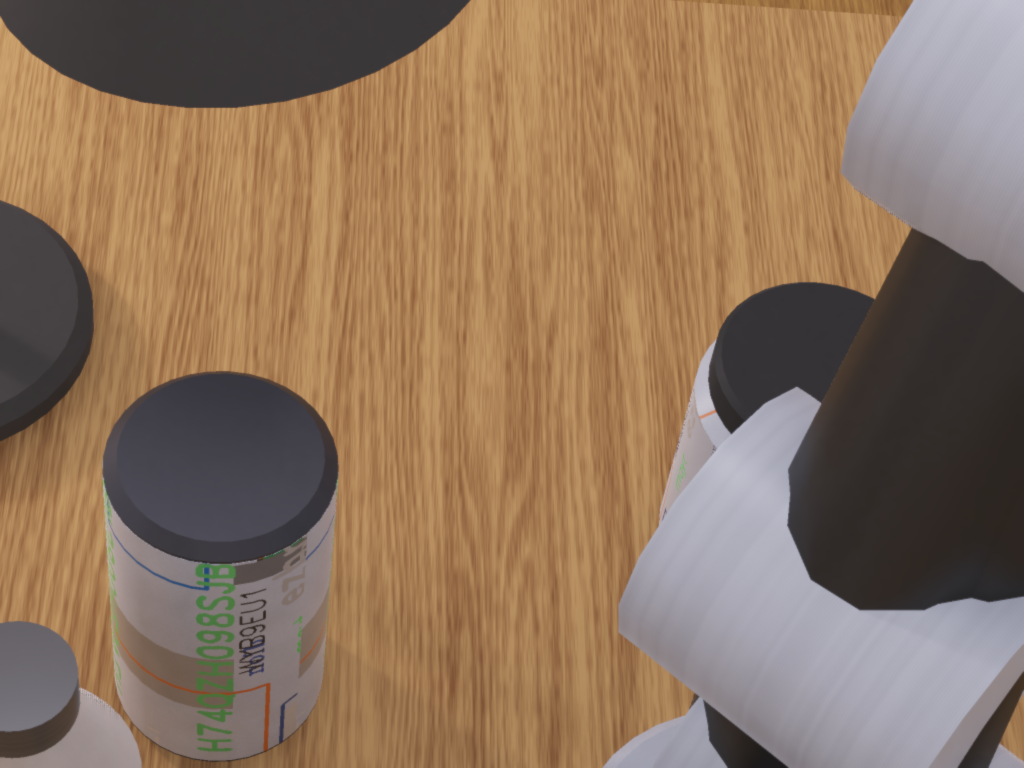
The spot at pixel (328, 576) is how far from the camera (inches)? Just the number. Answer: 27.2
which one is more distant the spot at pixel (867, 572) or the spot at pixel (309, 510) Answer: spot at pixel (309, 510)
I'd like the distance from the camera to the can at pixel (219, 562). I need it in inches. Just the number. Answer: 25.1
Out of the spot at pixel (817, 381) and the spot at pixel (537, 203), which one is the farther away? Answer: spot at pixel (537, 203)
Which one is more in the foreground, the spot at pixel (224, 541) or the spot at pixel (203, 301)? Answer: spot at pixel (224, 541)
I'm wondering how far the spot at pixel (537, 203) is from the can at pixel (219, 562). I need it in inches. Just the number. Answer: 11.5
